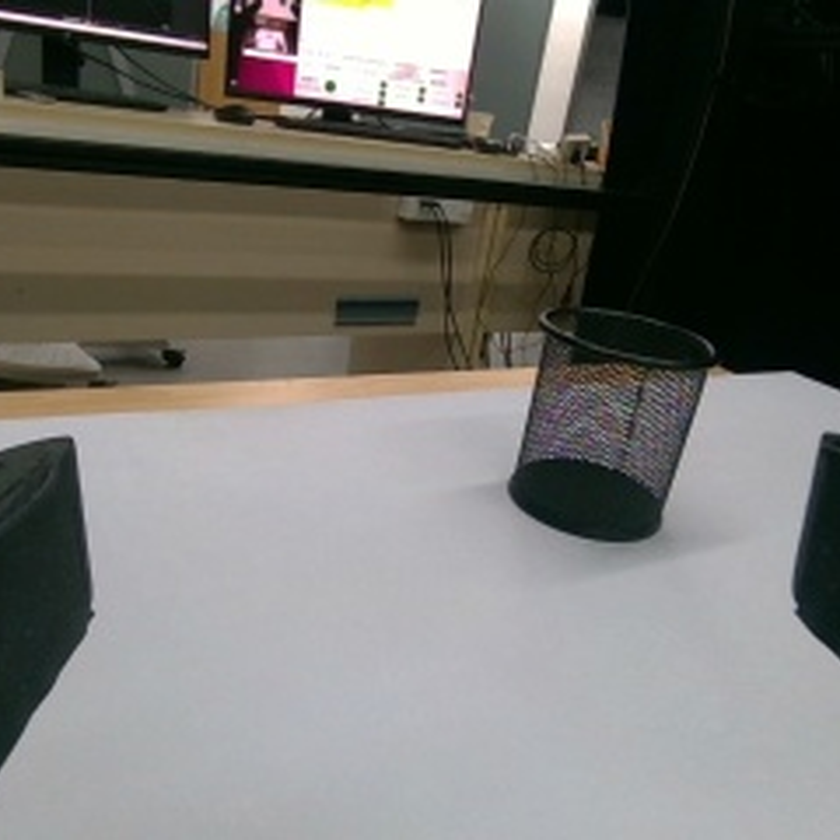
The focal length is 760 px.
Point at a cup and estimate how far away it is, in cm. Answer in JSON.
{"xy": [607, 449], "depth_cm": 36.6}
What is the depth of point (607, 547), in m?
0.376
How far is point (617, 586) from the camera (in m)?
0.346
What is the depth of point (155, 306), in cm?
151.0
